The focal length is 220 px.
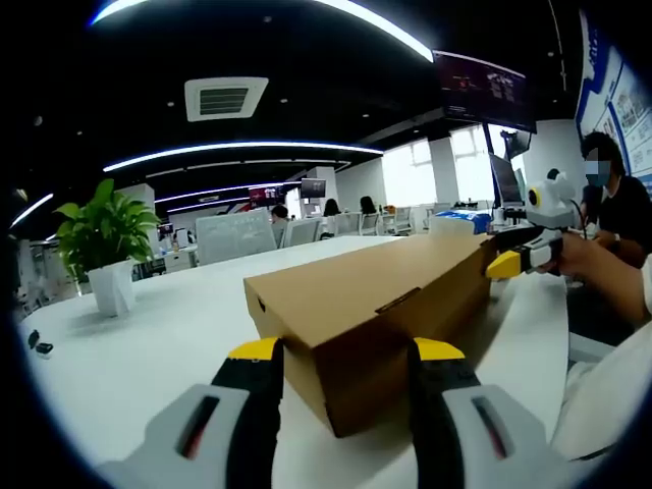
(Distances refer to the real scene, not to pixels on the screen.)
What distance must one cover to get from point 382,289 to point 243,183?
6270 mm

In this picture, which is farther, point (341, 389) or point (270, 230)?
point (270, 230)

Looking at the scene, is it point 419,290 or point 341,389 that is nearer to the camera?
point 341,389

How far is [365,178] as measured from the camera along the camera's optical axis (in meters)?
5.853

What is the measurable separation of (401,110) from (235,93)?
2.993 m

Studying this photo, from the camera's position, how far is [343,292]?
0.139m

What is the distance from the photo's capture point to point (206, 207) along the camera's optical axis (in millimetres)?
5112

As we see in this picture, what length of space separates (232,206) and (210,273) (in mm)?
5438

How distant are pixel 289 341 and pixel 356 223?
323.2cm

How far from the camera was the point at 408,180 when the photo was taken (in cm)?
530.4

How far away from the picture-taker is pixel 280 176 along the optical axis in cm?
575.8

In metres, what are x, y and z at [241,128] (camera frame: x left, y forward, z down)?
(1.697, 2.978, -2.022)

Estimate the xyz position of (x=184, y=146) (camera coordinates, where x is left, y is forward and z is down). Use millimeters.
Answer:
(2706, 2667, -1746)

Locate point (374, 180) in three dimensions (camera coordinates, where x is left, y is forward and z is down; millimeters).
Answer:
(-921, 5693, -1831)

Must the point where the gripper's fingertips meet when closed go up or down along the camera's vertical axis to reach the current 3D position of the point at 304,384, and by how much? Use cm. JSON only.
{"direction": "down", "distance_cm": 3.0}

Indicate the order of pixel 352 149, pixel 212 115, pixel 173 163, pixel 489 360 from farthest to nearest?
pixel 352 149, pixel 173 163, pixel 212 115, pixel 489 360

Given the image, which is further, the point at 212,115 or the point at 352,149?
the point at 352,149

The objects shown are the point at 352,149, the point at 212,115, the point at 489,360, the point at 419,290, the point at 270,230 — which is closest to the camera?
the point at 419,290

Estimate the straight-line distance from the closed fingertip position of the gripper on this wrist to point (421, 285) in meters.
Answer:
0.061

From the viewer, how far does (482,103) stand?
647 millimetres

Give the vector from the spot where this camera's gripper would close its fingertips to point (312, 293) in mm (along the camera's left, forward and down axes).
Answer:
(17, 18, -19)

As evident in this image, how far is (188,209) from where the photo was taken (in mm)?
4837

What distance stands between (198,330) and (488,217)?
606mm

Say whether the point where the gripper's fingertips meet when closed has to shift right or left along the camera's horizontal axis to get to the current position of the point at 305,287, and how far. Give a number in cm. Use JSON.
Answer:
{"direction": "left", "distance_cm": 2.4}

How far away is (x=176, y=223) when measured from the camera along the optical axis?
15.204 ft

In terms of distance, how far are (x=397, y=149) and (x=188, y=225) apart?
6.176 meters

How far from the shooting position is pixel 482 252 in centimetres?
21.0
